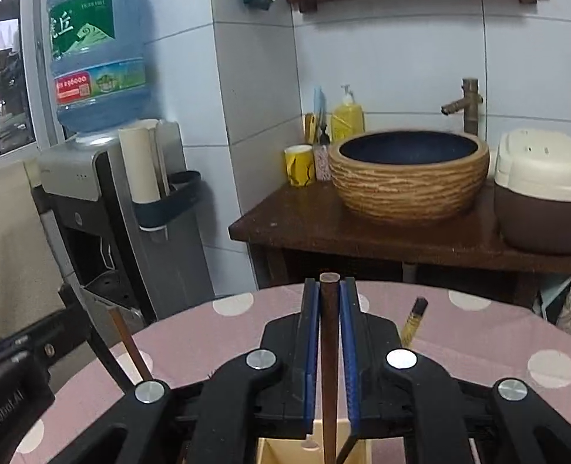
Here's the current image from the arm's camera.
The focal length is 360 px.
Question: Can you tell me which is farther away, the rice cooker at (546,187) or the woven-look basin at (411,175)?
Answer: woven-look basin

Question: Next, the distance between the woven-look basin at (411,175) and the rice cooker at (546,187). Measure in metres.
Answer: 0.256

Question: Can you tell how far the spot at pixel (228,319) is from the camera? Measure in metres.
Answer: 0.554

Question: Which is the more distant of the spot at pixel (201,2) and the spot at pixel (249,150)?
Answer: spot at pixel (249,150)

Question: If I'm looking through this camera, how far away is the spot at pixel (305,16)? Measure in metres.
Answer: 0.990

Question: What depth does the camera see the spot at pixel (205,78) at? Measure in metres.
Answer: 0.792

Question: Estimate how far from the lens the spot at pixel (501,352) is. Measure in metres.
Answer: 0.390

